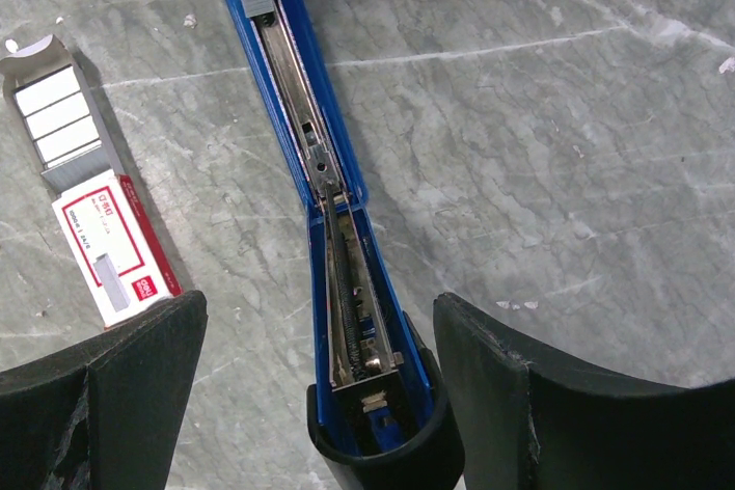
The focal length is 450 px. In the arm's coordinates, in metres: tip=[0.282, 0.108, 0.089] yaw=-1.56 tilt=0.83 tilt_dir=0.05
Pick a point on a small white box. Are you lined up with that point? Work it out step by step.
Small white box: at (121, 260)
Spot straight below the gripper: (333, 276)
Error right in the picture: about -0.102 m
Error up in the picture: about 0.009 m
Picture right, in the arm's axes = (cos(yaw), sin(yaw)) = (cos(-1.56), sin(-1.56)) = (0.011, -1.000)
Picture up, in the arm's axes = (-sin(yaw), cos(yaw)) = (1.000, 0.011)
Move = error right * picture right + error up * picture up = -0.102 * (0.011, -1.000) + 0.009 * (1.000, 0.011) = (0.008, 0.102) m
New position = tip + move = (0.282, 0.108) + (0.008, 0.102) = (0.290, 0.210) m
Distance to move = sqrt(0.008^2 + 0.102^2) = 0.102 m
Lined up (within 0.02 m)? 0.102 >= 0.02, so no
